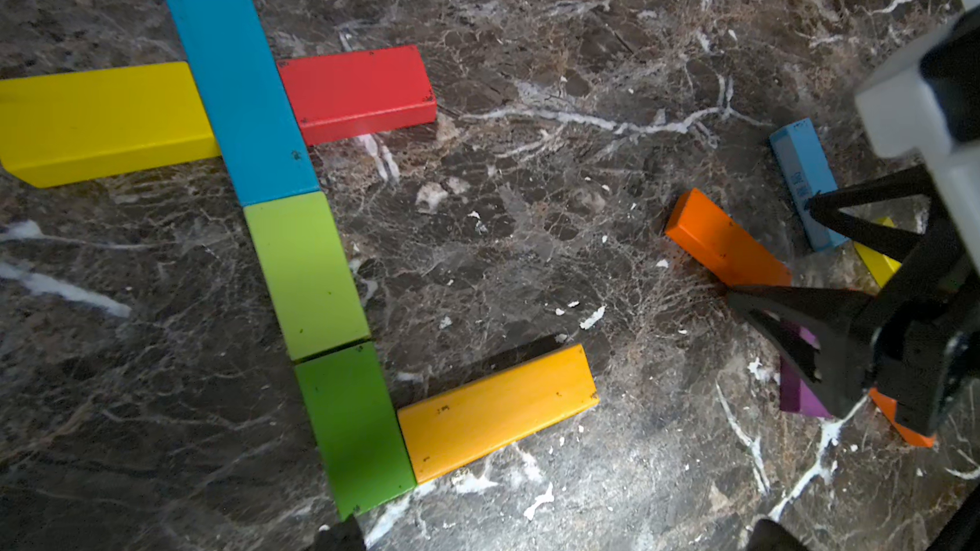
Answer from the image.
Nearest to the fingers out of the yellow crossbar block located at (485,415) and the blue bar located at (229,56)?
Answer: the yellow crossbar block
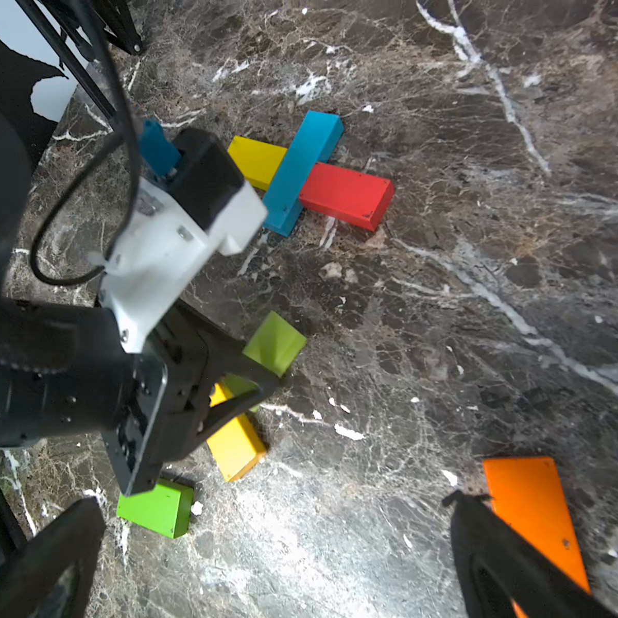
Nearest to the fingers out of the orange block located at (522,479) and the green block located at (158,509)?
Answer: the orange block
